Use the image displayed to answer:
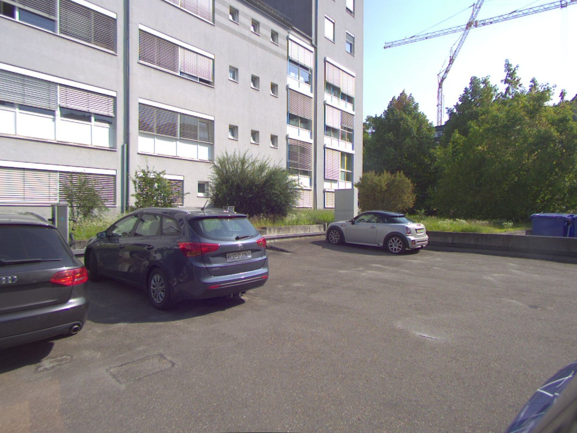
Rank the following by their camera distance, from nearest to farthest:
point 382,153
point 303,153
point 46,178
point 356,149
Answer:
point 46,178 → point 303,153 → point 356,149 → point 382,153

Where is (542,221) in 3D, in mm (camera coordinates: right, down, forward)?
(10359, 194, 15505)

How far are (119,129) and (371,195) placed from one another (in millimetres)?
16057

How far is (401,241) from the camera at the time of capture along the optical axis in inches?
476

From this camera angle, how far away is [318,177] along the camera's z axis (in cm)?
2559

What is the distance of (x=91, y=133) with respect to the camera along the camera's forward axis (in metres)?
13.4

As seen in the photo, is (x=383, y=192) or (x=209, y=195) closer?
(x=209, y=195)

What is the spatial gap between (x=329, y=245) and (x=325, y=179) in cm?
1356

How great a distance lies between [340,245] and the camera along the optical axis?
13292mm

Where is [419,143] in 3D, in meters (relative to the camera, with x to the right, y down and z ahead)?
(12.57, -6.78, 35.70)

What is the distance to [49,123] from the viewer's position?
1227 cm

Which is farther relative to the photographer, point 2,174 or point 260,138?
point 260,138

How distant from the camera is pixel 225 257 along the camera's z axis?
5.13 m

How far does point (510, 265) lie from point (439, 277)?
3.01 metres

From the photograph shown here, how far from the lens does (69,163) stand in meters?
12.7

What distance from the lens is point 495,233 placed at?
12470 millimetres

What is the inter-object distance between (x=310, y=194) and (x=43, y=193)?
16180 millimetres

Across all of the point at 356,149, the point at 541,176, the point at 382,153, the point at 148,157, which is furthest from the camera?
the point at 382,153

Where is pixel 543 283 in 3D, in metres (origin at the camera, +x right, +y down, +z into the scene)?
(5.09, 1.29, 7.61)

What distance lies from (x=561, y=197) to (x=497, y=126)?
16.9ft

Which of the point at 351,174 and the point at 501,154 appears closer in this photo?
the point at 501,154

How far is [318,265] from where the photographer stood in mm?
9390

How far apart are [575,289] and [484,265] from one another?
103 inches
